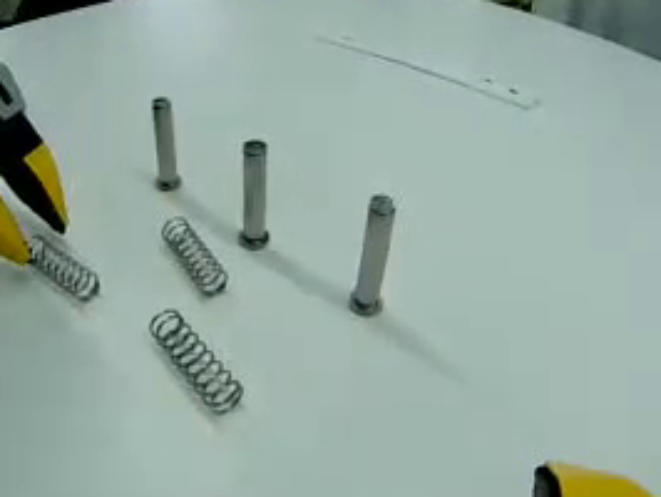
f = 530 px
Input: When you look at this photo, can you tell me which of the two, the point at (x=88, y=239) or the point at (x=366, y=443), is positioned farther away from the camera that took it? Format: JSON
Output: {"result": "point at (x=88, y=239)"}
Input: So how far away from us is the point at (x=562, y=436) in this picture? (Unit: cm) Format: JSON
Output: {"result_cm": 20.1}
Input: Distance of the point at (x=371, y=426) from the lens? (Unit: cm) Format: JSON
Output: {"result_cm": 20.1}
Input: The point at (x=465, y=296) closer than 50 cm to the lens? Format: JSON
Output: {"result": true}
Input: Tell me how far into the scene the point at (x=431, y=354) sits, measured from the camera. (Unit: cm) Format: JSON
Output: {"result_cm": 23.5}
Input: Range to the point at (x=605, y=349)? (Unit: cm) Format: JSON
Output: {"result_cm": 24.4}
Input: Between the point at (x=465, y=296) and the point at (x=88, y=239), how far is it? (Unit: cm) Format: JSON
Output: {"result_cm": 21.0}
